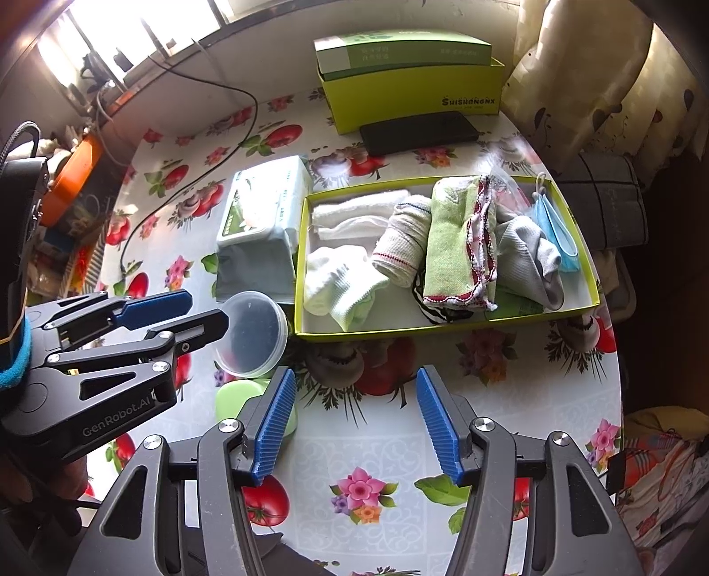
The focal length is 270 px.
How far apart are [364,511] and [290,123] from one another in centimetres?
55.8

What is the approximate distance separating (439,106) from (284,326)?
0.38 m

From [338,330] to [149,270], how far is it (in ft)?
1.10

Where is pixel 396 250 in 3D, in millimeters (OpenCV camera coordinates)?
(35, -42, 219)

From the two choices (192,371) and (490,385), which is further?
(192,371)

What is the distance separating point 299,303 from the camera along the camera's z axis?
23.6cm

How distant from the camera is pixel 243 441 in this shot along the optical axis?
0.240ft

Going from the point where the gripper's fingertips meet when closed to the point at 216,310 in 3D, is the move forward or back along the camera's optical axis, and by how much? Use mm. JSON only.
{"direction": "forward", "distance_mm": 19}

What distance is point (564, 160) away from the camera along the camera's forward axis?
0.32m

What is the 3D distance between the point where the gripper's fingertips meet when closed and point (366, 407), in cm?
11.0

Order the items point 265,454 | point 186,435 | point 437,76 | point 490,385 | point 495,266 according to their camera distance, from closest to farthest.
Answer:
point 265,454
point 495,266
point 490,385
point 186,435
point 437,76

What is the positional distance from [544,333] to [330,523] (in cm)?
26.7

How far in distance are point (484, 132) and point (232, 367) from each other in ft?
1.43

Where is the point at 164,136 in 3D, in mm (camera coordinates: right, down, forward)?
(-451, -391, 440)

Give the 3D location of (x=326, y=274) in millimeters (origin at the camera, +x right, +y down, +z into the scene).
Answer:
(-23, -22, 228)

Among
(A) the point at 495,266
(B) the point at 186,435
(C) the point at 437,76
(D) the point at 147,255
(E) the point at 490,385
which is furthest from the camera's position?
(D) the point at 147,255

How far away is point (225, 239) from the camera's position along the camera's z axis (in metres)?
0.23

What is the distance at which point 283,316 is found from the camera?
0.683 feet

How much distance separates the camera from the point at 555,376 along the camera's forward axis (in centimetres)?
19.5

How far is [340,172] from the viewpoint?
326 mm

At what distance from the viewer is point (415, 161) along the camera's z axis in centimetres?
31.1

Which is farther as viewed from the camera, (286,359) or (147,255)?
(147,255)

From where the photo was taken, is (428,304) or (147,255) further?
(147,255)

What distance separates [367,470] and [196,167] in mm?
559

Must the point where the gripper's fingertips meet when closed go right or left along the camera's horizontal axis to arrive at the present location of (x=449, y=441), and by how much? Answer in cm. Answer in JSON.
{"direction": "right", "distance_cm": 2.9}

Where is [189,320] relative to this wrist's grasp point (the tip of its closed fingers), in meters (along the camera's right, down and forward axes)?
(-0.092, -0.026, 0.001)

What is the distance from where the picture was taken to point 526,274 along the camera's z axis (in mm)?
180
